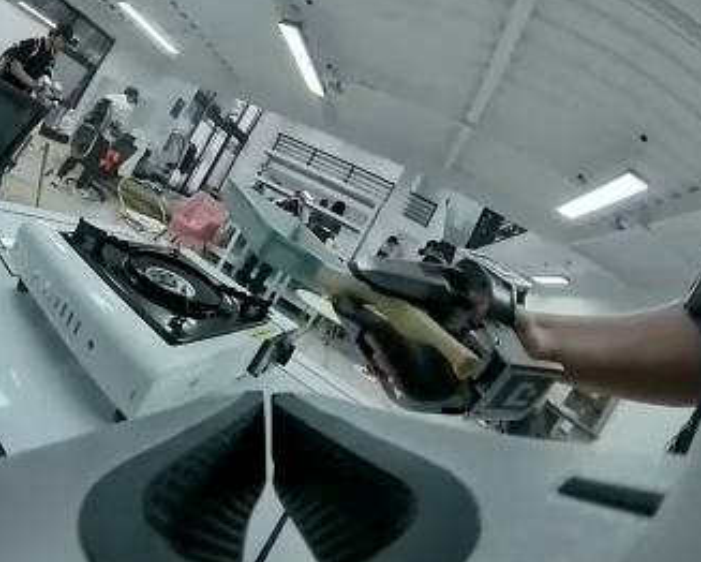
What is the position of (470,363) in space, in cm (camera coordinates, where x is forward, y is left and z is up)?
(22.1, -8.2, -5.6)

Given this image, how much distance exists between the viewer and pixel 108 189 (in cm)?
316.7

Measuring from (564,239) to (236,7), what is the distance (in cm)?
470.0

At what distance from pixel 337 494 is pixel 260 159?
4519mm

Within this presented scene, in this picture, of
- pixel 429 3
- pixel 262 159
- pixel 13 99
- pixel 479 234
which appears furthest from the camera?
pixel 479 234

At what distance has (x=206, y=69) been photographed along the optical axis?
12.033ft

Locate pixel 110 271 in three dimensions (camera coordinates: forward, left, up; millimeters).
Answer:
(272, 243, 5)

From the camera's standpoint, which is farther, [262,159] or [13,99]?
[262,159]

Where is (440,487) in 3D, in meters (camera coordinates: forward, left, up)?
(0.064, -0.020, -0.043)

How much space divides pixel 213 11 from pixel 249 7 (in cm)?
65.9

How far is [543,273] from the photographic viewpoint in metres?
4.874

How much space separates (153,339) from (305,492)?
0.193m

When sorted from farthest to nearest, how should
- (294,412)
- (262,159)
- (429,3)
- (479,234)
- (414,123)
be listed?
(479,234) → (262,159) → (414,123) → (429,3) → (294,412)

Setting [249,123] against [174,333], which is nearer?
[174,333]

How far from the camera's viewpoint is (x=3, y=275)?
0.784 ft

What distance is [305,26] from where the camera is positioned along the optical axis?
2634 millimetres

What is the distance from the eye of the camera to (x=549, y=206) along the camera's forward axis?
149.27 inches

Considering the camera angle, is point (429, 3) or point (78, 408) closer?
point (78, 408)

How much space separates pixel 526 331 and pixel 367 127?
4.265 metres

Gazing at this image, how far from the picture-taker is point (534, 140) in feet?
9.347

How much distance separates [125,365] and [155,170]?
448.1 cm

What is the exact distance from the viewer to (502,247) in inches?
190.59

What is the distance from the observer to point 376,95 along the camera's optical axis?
3.292 metres
